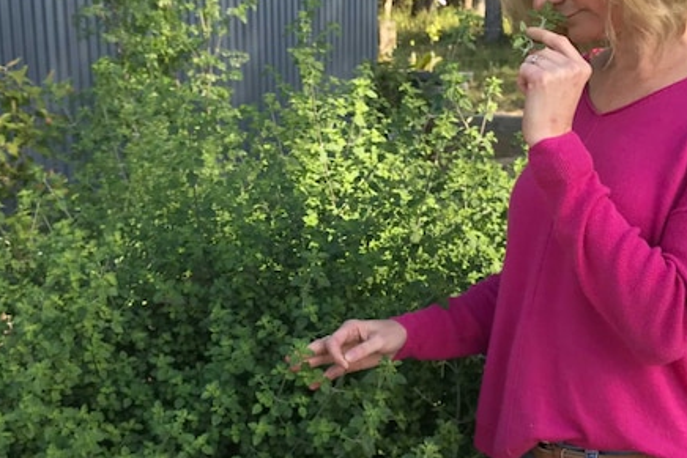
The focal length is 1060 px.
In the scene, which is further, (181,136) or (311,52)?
(311,52)

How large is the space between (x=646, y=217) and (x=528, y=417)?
40 cm

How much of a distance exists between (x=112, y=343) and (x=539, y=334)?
3.32ft

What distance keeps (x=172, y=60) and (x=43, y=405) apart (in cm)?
288

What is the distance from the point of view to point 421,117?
3.44m

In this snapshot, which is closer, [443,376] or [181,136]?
[443,376]

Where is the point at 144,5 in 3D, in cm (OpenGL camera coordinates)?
(-90, 101, -476)

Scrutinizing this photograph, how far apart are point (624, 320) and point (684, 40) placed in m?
0.48

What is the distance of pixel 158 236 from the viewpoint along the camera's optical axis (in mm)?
2564

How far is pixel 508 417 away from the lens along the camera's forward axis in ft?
5.99

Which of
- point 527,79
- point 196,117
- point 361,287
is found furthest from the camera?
point 196,117

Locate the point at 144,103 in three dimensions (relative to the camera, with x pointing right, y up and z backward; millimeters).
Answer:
(-623, 393, -3281)

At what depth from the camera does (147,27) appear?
478cm

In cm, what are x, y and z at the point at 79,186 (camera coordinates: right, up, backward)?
(-82, 13, -325)

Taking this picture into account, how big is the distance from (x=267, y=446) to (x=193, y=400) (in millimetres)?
200

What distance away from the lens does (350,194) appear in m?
2.85

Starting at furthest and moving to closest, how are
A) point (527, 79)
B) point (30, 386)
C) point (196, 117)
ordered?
point (196, 117), point (30, 386), point (527, 79)

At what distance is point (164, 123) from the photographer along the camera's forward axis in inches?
123

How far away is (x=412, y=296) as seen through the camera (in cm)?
251

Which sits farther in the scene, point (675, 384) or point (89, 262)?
point (89, 262)

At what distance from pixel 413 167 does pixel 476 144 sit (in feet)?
1.03

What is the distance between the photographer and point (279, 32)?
33.2ft

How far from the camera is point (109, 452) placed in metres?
2.17
